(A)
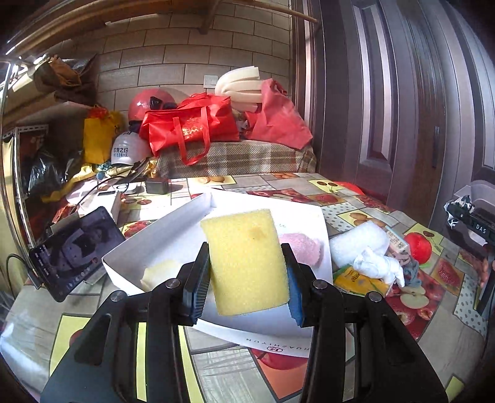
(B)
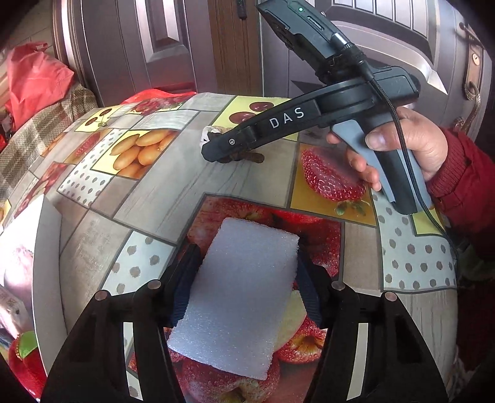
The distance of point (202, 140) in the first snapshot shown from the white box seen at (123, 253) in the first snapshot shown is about 602 mm.
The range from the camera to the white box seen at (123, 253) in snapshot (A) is 209 mm.
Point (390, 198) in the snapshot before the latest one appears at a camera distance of 690 mm.
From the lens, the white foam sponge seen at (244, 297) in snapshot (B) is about 94 mm away.
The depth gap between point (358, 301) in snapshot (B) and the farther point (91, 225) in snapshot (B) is 90 mm.
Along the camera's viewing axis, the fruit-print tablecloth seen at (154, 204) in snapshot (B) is 166 mm out.
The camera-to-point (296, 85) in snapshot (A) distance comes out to 950 mm.
